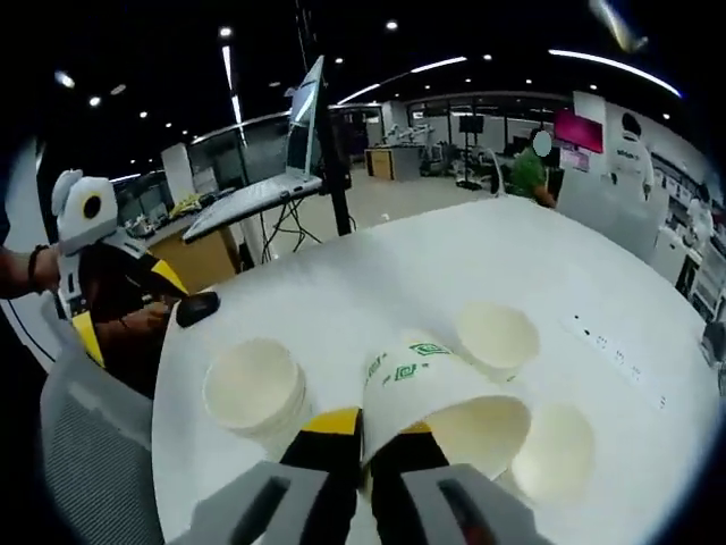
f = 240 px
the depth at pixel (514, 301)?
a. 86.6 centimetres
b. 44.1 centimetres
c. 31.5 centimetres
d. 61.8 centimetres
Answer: c. 31.5 centimetres
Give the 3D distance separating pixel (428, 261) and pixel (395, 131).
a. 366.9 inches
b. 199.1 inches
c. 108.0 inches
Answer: b. 199.1 inches
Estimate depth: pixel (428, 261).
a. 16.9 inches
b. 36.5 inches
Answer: a. 16.9 inches
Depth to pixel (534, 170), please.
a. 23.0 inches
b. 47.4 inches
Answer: b. 47.4 inches
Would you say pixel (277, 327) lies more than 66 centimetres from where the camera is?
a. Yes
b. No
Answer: b. No
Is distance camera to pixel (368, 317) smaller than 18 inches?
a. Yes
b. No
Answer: a. Yes
